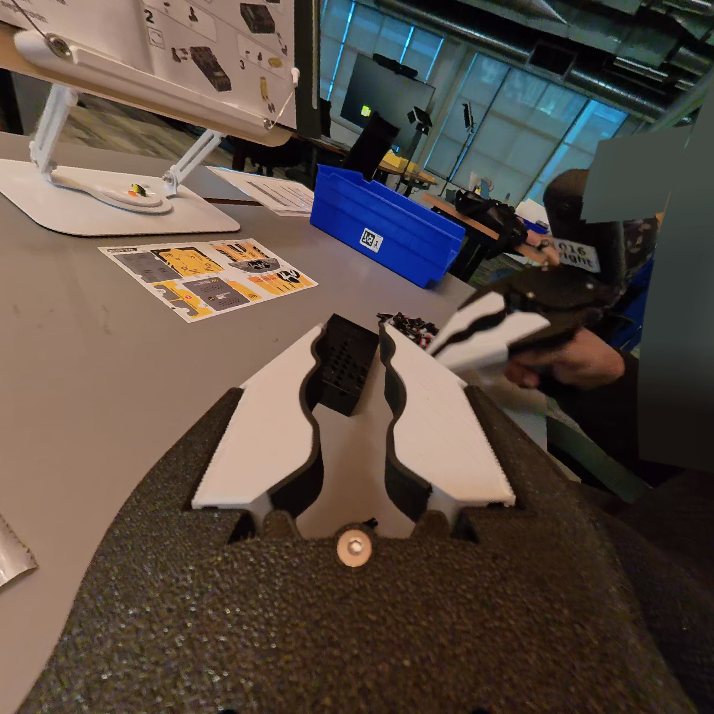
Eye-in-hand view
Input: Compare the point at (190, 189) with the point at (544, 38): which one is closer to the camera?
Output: point at (190, 189)
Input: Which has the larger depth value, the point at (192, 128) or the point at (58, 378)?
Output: point at (192, 128)
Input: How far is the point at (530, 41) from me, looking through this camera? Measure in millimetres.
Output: 4226
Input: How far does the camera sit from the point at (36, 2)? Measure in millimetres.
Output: 196
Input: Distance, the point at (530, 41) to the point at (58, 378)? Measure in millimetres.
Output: 6568
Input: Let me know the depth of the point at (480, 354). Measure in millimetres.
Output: 238
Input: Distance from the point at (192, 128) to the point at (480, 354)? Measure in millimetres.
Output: 4995
